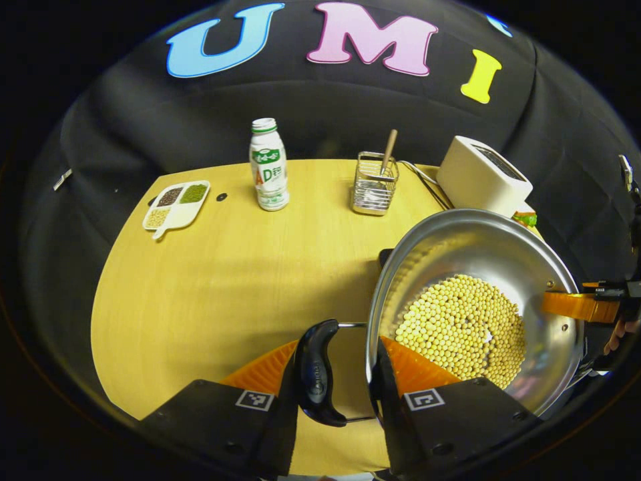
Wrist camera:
**How far does the camera sit from point (372, 218), in centimetres?**
about 40.4 cm

**what is distance between point (285, 143) and point (205, 123)
[centimetres]**
about 25.6 cm

**Any idea how far point (220, 294) is from point (169, 162), in centimetres?**
about 53.7 cm

**Compare the depth of point (285, 143) and point (451, 192); which is closer to the camera?**
point (451, 192)

**camera to point (205, 123) distance pls
[centimetres]**
about 44.9 cm

**Depth-wise, point (169, 162) or point (376, 268): which comes first?**
point (376, 268)

**Need depth of point (220, 294) from the camera. [centimetres]**
about 29.8 cm

**How far is it from point (376, 268) over to point (451, 192), in centimetres?**
about 29.8 cm

